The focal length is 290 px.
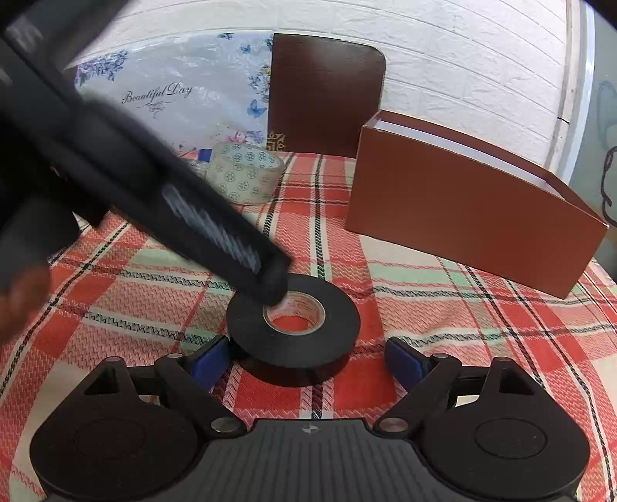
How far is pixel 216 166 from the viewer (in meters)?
0.273

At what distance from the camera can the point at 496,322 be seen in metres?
0.184

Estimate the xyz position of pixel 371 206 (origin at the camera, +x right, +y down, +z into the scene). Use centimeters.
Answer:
(5.1, -5.6, 25.1)

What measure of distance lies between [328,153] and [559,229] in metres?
0.415

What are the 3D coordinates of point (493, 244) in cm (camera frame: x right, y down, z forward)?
(16.6, -2.2, 22.8)

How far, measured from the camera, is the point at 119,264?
0.183m

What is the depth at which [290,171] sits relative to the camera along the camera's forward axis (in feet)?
1.276

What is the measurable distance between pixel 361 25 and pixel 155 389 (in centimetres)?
58.6

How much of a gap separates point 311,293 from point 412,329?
7.7 centimetres

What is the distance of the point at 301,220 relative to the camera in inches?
11.03

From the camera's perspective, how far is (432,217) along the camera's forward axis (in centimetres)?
23.6

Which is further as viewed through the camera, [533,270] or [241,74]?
[241,74]

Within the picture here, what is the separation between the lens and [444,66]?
41.6 cm

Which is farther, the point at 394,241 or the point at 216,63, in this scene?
the point at 216,63

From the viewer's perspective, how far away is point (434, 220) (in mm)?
237

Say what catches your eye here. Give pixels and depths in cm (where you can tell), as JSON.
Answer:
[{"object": "floral plastic sheet", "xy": [162, 93], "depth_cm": 41.4}, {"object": "brown box", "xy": [463, 220], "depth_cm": 22.7}, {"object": "black tape roll", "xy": [293, 324]}]

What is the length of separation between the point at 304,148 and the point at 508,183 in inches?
15.33

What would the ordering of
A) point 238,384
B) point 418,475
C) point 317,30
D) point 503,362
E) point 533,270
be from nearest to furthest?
point 418,475 → point 503,362 → point 238,384 → point 533,270 → point 317,30
